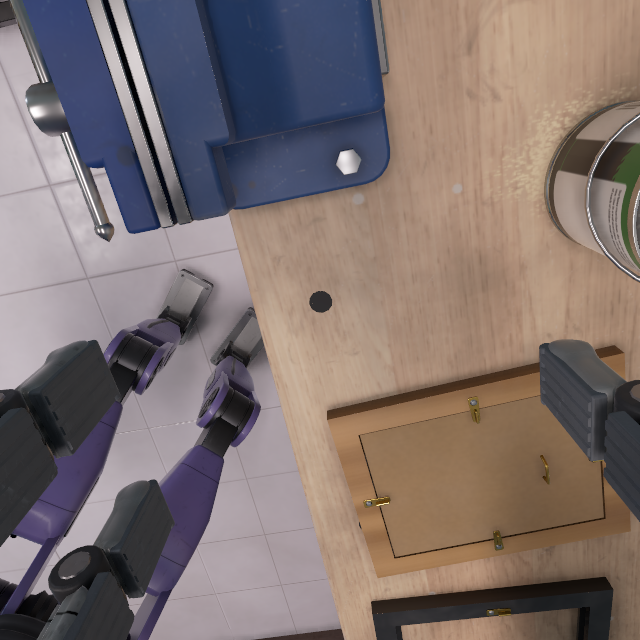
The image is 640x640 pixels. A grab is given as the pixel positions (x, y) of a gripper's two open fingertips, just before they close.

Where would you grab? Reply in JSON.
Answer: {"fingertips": [[324, 176], [372, 145]]}

